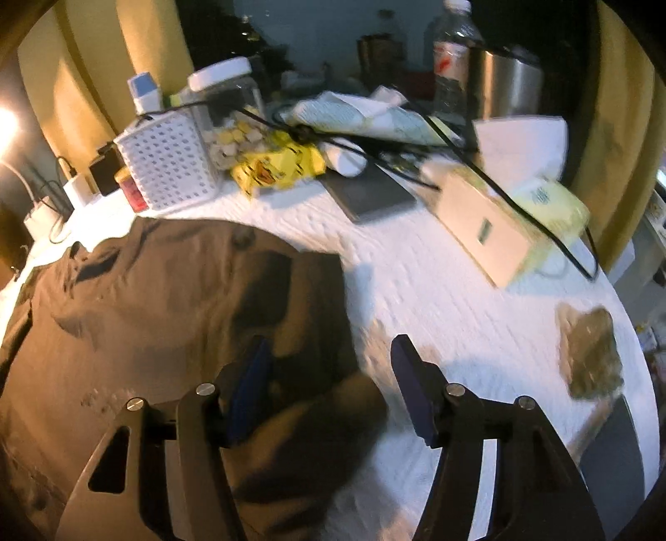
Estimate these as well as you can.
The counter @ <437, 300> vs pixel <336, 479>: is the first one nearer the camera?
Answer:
Nope.
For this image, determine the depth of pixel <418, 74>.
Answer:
The camera is 41.7 cm from pixel <418, 74>.
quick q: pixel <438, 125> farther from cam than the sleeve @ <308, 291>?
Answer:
Yep.
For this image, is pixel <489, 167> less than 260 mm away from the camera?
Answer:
Yep.
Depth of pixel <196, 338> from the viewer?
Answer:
Depth: 13.9 cm.
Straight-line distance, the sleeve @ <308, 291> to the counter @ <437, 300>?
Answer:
Around 8.2 cm, point to point.
